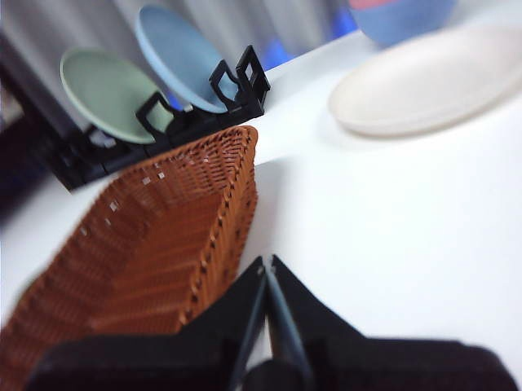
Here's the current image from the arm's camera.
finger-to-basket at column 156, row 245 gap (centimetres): 29
